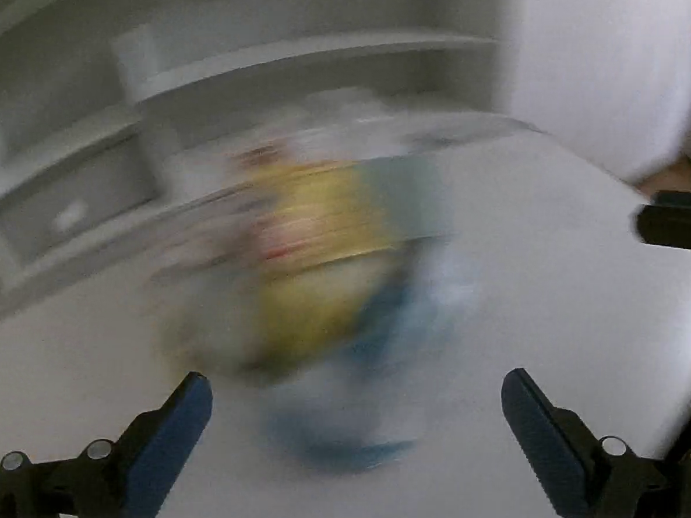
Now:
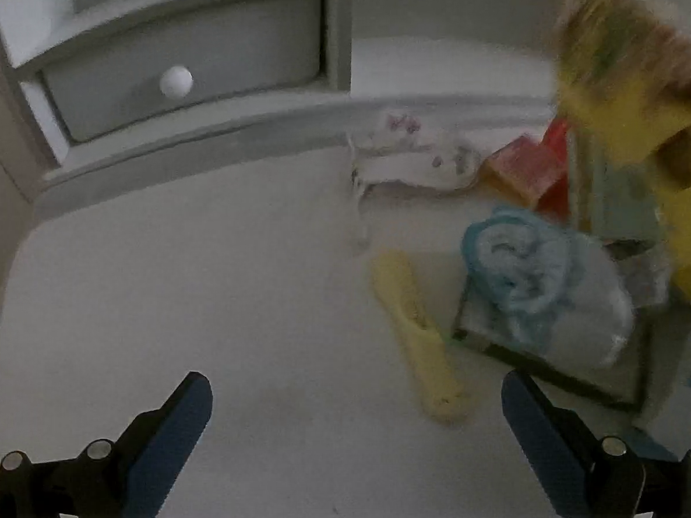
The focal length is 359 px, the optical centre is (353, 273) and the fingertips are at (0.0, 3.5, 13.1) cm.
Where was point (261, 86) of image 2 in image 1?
[119, 210]
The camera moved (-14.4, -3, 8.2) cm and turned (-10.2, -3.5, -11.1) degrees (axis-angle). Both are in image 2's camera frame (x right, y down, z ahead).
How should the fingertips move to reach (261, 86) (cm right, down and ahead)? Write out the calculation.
Match in image 1: (119, 210)
Lens distortion: too large to triangulate
Estimated depth ≈ 25.3 cm
Right of the camera ≈ -7.4 cm
Down from the camera ≈ -15.0 cm
Offset = (right, down, depth) − fingertips = (-7.4, -15.0, 25.3) − (0.0, 3.5, 13.1) = (-7.4, -18.5, 12.2) cm
Would closing now pinch that exact spot? no
